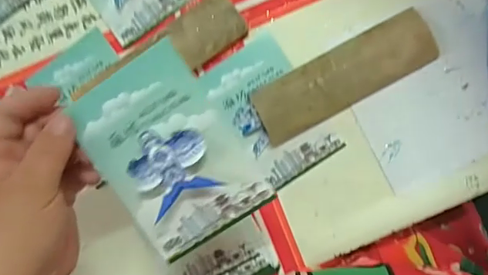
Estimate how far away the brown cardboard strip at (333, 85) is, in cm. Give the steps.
Edges: (260, 121), (430, 30)
Physical span ≈ 16.4 cm
Apparent span = √((430 - 260)² + (121 - 30)²) = 193 px
Focal length ≈ 470 px
Depth = focal length × physical span / apparent span = 470 × 16.4 / 193 = 39.9 cm
